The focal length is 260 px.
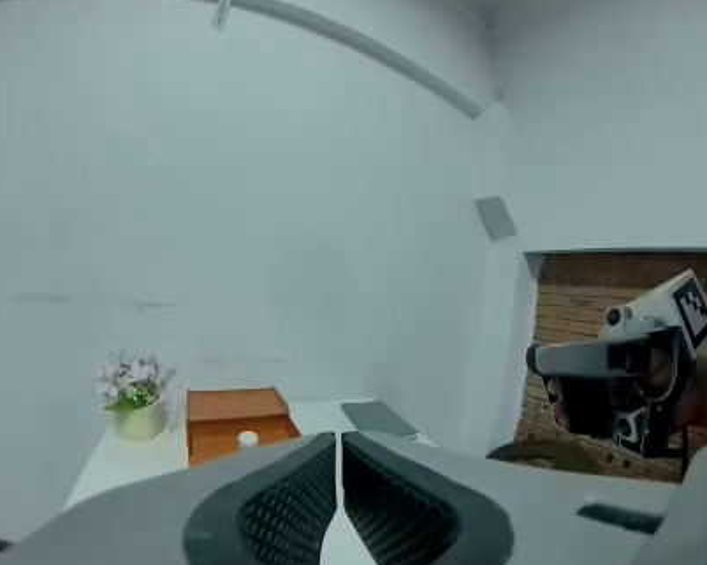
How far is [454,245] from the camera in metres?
1.168

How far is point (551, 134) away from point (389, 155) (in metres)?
0.886

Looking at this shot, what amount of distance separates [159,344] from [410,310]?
87.4 centimetres

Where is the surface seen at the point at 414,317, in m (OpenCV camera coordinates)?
(0.244, 0.139, 1.048)

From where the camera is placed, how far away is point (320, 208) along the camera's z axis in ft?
2.786

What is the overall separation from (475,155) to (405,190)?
0.573m

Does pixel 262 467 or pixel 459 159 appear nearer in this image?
pixel 262 467

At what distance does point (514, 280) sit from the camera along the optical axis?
3.895 feet

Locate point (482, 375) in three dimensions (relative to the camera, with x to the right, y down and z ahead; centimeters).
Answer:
(67.5, 47.2, 126.1)

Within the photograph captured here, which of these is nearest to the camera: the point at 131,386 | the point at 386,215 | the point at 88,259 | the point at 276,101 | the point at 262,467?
the point at 262,467

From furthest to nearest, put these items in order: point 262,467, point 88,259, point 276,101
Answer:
point 276,101 > point 88,259 > point 262,467

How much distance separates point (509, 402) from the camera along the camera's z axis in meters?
1.208

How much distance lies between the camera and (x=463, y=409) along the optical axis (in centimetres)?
123.7

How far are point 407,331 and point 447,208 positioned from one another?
57.4 centimetres

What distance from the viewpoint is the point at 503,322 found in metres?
1.201

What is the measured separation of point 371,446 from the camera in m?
0.091

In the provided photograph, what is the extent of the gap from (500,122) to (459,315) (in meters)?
1.088

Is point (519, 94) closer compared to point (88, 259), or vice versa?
point (88, 259)

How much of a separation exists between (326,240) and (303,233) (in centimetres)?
8.0

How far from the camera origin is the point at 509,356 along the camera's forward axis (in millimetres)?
1173

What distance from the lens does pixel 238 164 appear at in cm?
71.6

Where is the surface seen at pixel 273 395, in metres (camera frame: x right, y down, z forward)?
(-0.220, 0.311, 0.673)

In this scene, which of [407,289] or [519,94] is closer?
[407,289]
